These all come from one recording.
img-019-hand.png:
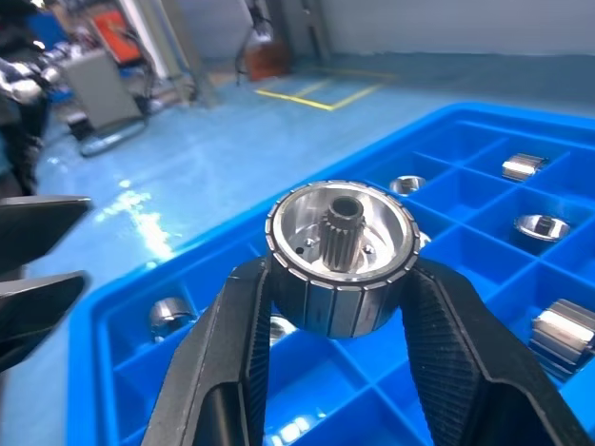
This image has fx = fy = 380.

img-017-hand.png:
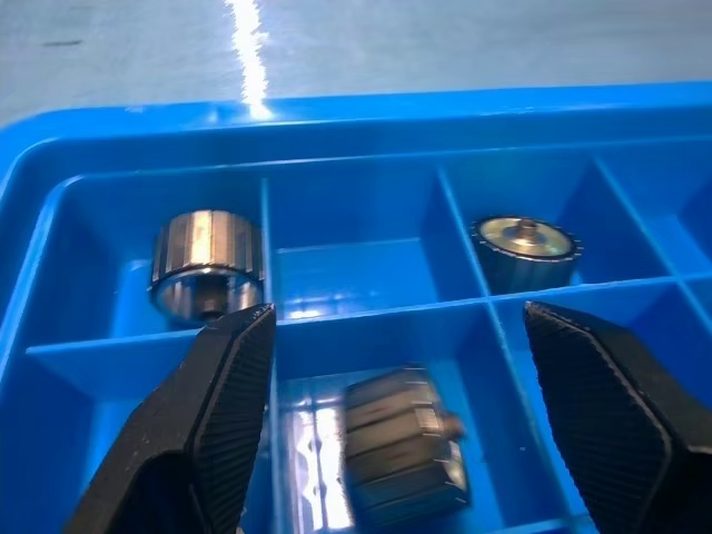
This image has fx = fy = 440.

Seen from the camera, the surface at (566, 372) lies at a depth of 8 cm.
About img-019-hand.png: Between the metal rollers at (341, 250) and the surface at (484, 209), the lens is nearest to the metal rollers at (341, 250).
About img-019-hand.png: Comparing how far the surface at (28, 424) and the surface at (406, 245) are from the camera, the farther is the surface at (28, 424).
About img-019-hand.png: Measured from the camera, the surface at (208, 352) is 6 cm away.
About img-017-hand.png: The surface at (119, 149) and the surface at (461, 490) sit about 13 cm from each other.
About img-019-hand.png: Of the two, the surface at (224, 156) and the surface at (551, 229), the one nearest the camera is the surface at (551, 229).
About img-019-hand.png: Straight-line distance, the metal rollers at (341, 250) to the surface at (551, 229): 19 cm.
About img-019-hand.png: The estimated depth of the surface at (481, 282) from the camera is 22 cm.
